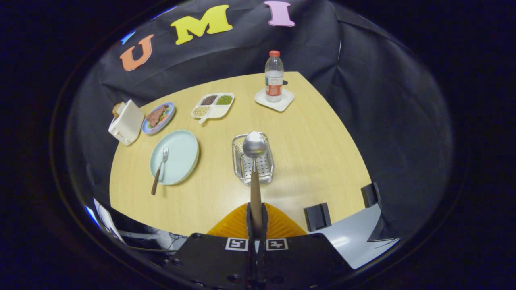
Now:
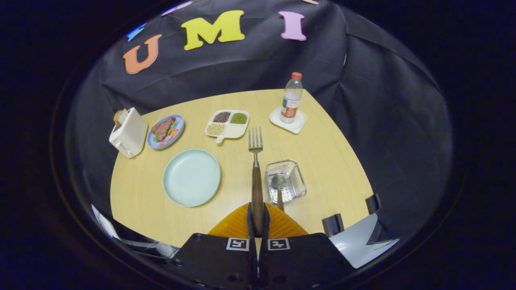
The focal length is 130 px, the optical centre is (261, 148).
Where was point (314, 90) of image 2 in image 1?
[310, 74]
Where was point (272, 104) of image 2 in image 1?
[259, 86]
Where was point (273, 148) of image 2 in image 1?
[255, 127]
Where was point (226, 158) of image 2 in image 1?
[207, 137]
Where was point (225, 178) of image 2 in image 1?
[204, 156]
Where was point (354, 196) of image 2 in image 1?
[348, 183]
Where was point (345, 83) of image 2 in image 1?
[343, 67]
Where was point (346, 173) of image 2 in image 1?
[337, 155]
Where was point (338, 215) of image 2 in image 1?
[324, 204]
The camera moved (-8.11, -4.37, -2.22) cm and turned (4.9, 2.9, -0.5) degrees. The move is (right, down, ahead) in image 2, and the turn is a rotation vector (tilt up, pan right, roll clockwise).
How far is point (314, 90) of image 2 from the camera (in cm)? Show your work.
In image 1: (310, 74)
Lens distortion: too large to triangulate
Depth ≈ 84.1 cm
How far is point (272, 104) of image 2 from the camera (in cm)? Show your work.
In image 1: (259, 86)
Lens distortion: too large to triangulate
Depth ≈ 59.4 cm
